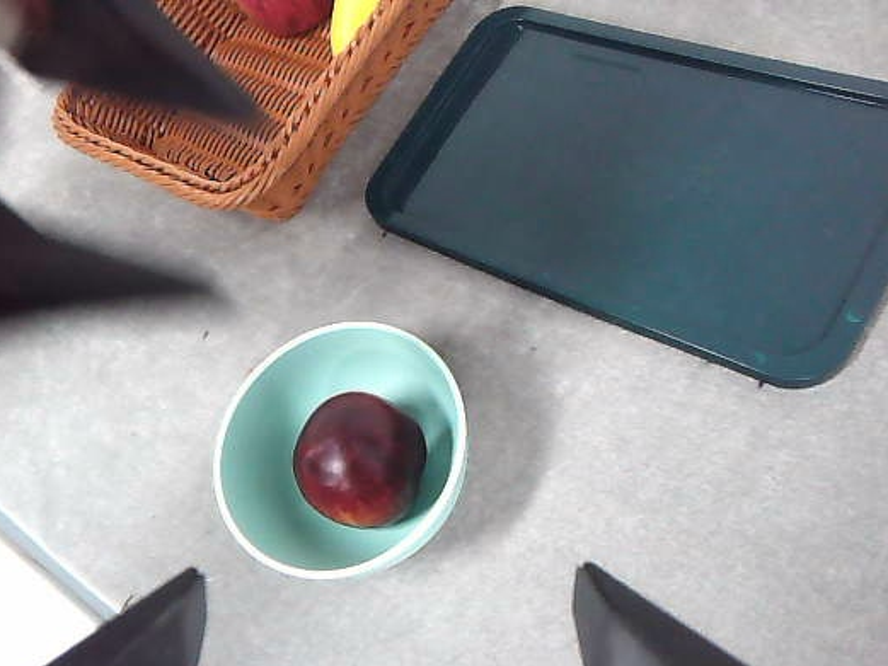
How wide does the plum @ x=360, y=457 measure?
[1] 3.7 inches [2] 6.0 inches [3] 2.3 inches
3
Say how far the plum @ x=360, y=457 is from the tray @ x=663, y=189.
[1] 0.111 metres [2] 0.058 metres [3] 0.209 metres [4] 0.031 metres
3
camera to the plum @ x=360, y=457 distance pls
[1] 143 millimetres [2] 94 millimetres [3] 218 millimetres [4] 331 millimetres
4
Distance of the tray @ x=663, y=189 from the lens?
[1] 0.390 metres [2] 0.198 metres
1
